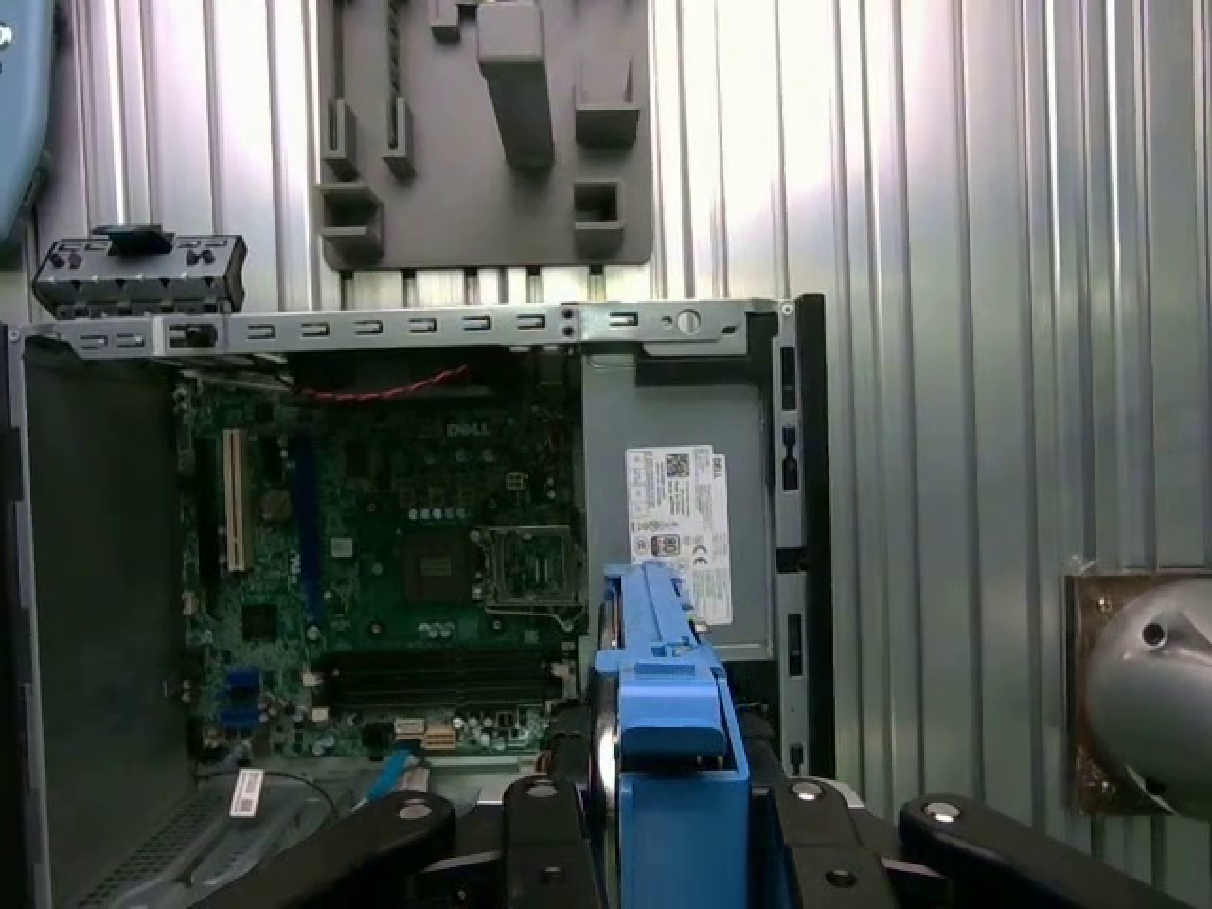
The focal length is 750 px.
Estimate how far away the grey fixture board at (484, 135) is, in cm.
45.6
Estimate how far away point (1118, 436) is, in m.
0.484
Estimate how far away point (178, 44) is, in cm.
46.9
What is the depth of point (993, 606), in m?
0.483
